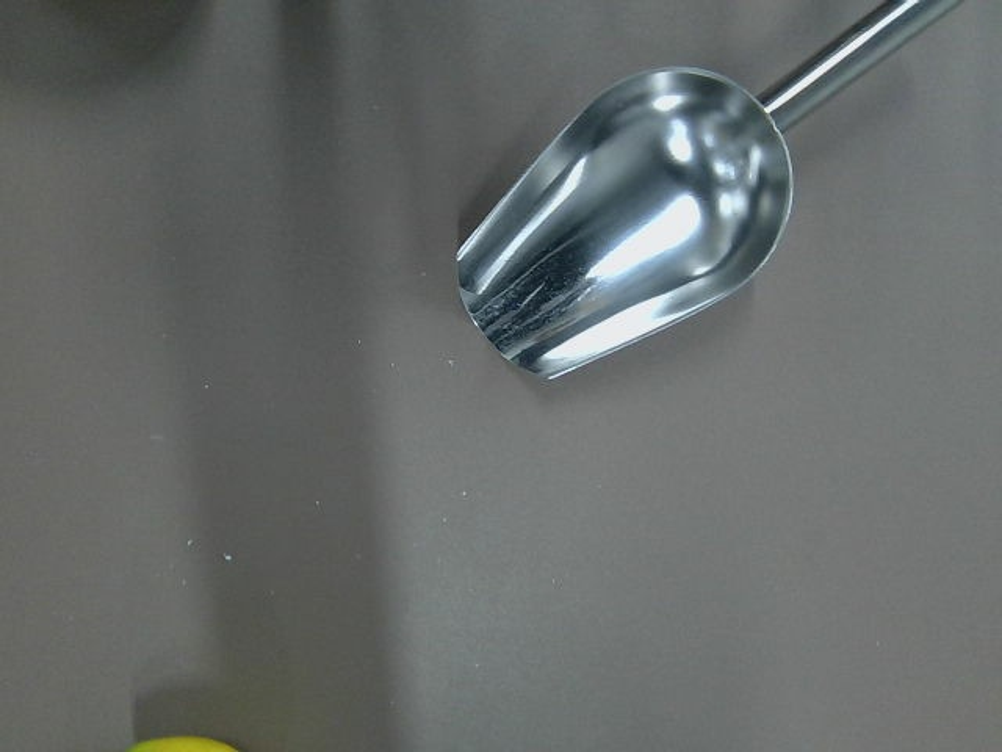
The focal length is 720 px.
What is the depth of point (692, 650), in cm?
35.5
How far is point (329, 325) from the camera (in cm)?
33.7
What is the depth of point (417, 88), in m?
0.326
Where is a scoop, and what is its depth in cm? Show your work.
Position in the image: (652, 210)
Edge pixels: (631, 77), (782, 228)
Size in the image = sqrt((782 - 631)**2 + (228 - 77)**2) = 214 px
True size ~ 8.6 cm
Distance from the camera = focal length * true size / size in the image = 720 * 8.6 / 214 = 28.9 cm
